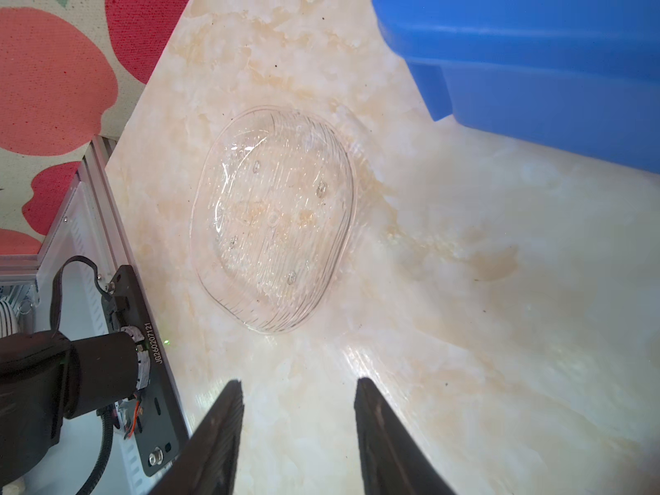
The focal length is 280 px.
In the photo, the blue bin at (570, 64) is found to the right of the gripper.
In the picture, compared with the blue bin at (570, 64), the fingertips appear lower.
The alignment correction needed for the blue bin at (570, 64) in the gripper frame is 5.9 cm right and 9.2 cm up.
